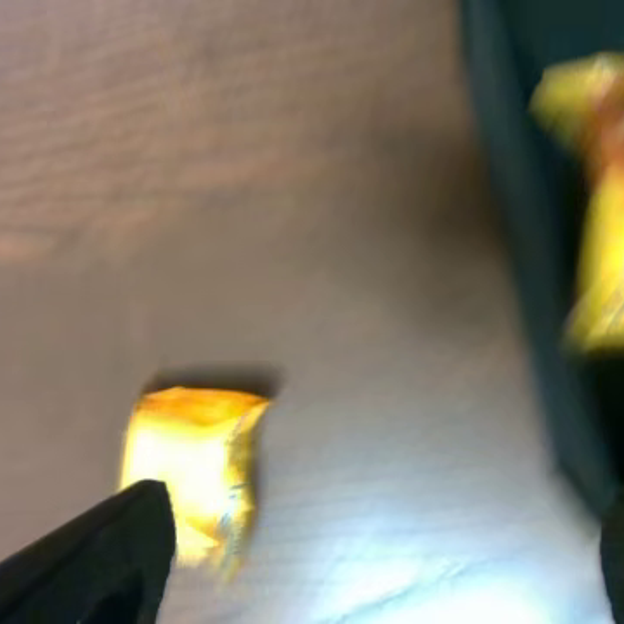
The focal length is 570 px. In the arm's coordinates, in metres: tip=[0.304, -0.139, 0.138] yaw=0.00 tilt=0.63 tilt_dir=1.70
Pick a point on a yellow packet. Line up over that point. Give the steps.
Yellow packet: at (189, 435)
Where the gripper would land: (412, 450)
Gap right in the image ≈ -0.089 m
Gap up in the image ≈ 0.005 m
Image right, in the arm's axes = (cos(yaw), sin(yaw)) = (cos(0.00), sin(0.00)) = (1.000, 0.000)
Image up, in the arm's axes = (-sin(yaw), cos(yaw)) = (0.000, 1.000)
Move = gap right × image right + gap up × image up = -0.089 × (1.000, 0.000) + 0.005 × (0.000, 1.000) = (-0.089, 0.005) m
Target = tip + move = (0.304, -0.139) + (-0.089, 0.005) = (0.215, -0.134) m
Distance to move = √((-0.089)² + 0.005²) = 0.089 m
Lined up already (within 0.02 m)? 0.089 ≥ 0.02, so no
